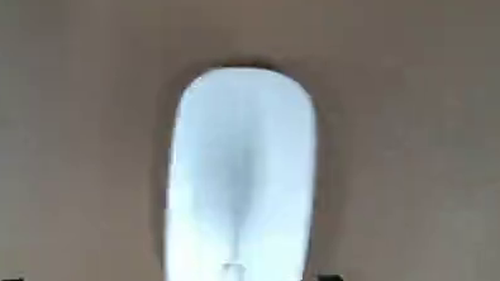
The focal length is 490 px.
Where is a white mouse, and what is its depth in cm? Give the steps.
Pixel: (244, 132)
Opposite edges: (169, 188), (312, 201)
Span in the image = √((312 − 169)² + (201 − 188)²) = 144 px
True span ≈ 6.3 cm
Distance from the camera = focal length × true span / span in the image = 490 × 6.3 / 144 = 21.4 cm
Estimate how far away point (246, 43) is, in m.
0.218
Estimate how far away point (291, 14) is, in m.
0.215
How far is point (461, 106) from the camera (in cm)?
21.5
